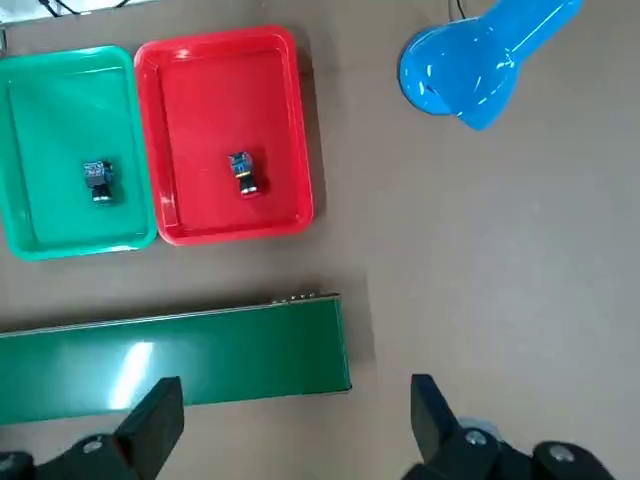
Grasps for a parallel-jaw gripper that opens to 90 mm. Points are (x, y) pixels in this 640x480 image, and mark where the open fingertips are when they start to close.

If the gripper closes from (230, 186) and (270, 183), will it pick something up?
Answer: Yes

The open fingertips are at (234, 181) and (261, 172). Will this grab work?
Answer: Yes

